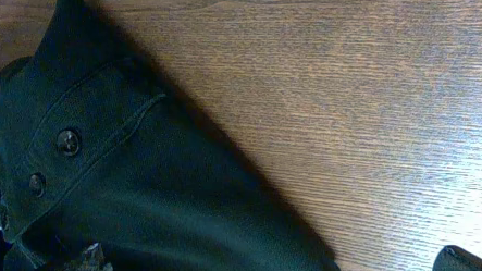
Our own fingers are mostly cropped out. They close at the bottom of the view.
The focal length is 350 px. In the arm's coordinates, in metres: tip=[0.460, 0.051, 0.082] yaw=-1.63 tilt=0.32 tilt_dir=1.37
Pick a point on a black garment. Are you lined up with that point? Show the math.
Black garment: pixel (75, 161)
Spot straight below the gripper: (329, 138)
Error right in the image ≈ -0.113 m
Error up in the image ≈ -0.009 m
Image right, in the arm's axes = (cos(yaw), sin(yaw)) = (cos(-1.63), sin(-1.63)) = (-0.059, -0.998)
Image up, in the arm's axes = (-sin(yaw), cos(yaw)) = (0.998, -0.059)
Move = error right * image right + error up * image up = -0.113 * (-0.059, -0.998) + (-0.009) * (0.998, -0.059) = (-0.002, 0.113) m
Target = tip + move = (0.460, 0.051) + (-0.002, 0.113) = (0.458, 0.164) m
Length of the move = sqrt((-0.002)^2 + 0.113^2) = 0.113 m
Lined up (within 0.02 m)? 0.113 >= 0.02, so no
